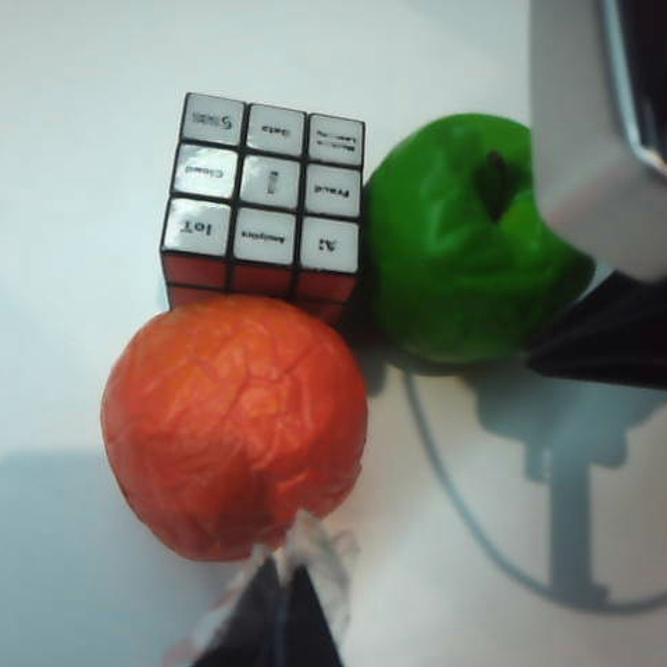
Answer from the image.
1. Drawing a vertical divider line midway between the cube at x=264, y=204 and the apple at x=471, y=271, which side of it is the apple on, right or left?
right
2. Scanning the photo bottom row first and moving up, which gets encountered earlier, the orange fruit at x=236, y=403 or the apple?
the orange fruit
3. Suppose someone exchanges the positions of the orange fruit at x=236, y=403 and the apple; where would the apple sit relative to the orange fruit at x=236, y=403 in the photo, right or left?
left
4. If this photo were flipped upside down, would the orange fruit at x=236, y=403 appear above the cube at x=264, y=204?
yes
